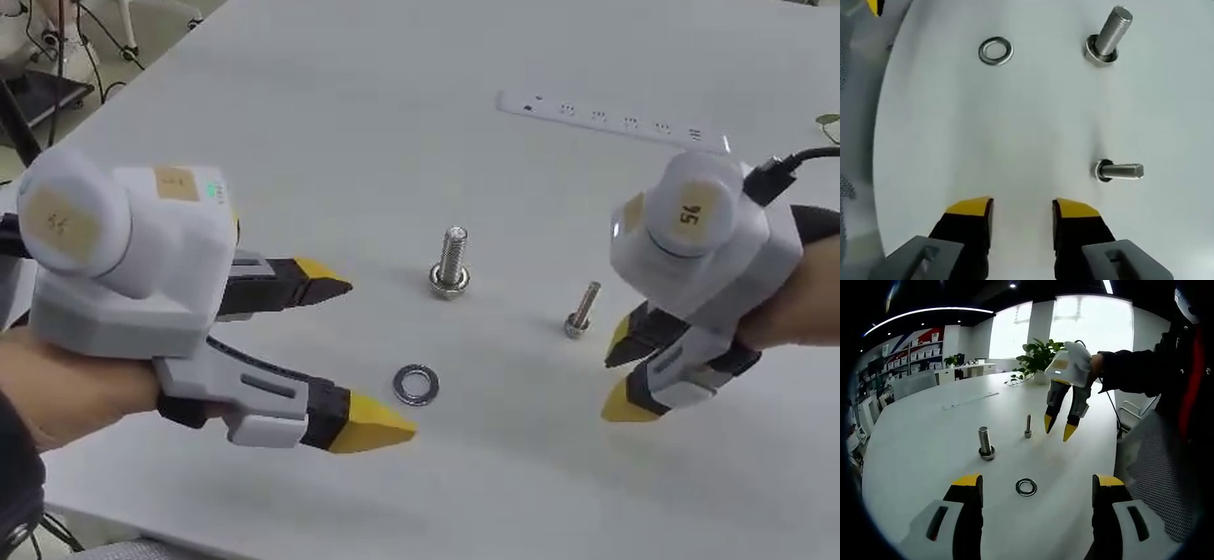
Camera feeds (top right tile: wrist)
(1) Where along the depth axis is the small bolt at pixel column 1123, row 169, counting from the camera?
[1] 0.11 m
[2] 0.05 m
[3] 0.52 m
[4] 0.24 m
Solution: [1] 0.11 m
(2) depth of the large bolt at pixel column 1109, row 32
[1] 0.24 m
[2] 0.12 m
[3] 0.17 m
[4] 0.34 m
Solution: [2] 0.12 m
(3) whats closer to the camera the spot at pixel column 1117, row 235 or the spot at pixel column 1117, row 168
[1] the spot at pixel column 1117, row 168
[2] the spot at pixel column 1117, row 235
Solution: [1] the spot at pixel column 1117, row 168
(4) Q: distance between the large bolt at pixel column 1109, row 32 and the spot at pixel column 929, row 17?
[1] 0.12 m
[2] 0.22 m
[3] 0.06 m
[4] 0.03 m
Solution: [2] 0.22 m
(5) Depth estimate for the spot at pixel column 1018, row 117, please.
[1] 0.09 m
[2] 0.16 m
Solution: [2] 0.16 m
